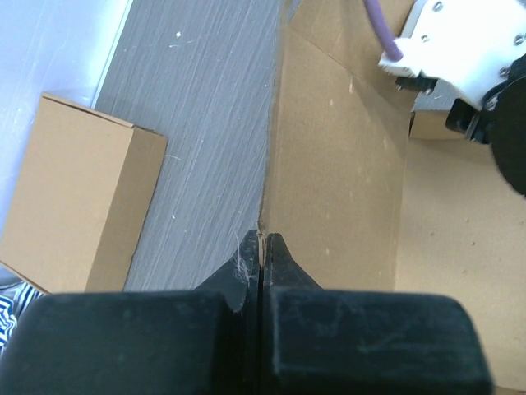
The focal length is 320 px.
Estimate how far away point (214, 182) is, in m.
0.428
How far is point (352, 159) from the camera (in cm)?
22.8
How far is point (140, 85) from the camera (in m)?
0.477
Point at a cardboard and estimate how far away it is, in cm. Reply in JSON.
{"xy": [92, 164], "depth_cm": 41.9}
